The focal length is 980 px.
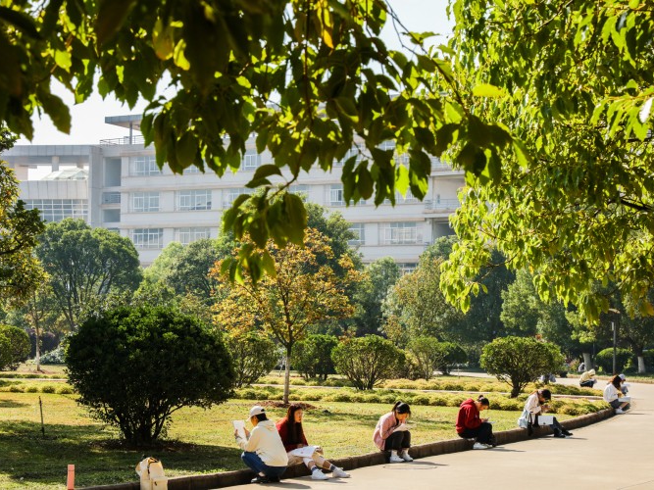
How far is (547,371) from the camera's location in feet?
98.6

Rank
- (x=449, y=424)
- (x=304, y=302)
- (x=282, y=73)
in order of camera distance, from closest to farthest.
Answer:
(x=282, y=73)
(x=449, y=424)
(x=304, y=302)

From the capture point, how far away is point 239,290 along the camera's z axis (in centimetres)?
2777

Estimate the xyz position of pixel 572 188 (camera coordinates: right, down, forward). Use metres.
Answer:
(2.42, -0.56, 9.75)

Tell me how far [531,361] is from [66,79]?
25553 millimetres

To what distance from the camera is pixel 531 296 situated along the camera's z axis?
189 feet

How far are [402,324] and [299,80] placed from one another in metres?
65.4

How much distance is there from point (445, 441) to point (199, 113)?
12.4m

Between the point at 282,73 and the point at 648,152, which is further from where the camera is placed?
the point at 648,152

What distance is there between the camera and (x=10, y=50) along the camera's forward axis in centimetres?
293

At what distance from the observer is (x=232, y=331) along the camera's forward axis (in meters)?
27.6

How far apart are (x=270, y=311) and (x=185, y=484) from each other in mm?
16161

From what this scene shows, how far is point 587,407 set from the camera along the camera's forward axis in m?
24.8

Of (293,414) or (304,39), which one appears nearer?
(304,39)

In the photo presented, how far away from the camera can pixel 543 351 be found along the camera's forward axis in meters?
29.5

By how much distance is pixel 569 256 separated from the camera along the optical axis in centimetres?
1126

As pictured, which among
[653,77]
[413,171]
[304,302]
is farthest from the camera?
[304,302]

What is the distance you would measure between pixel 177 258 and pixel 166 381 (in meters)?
61.0

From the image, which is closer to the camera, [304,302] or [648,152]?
[648,152]

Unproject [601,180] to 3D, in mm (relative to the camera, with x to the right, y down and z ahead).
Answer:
(2650, -620, 9526)

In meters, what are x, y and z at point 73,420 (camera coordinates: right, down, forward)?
(-5.29, 3.67, 20.44)

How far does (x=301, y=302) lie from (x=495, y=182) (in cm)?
2282

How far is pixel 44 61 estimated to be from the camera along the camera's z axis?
508 centimetres
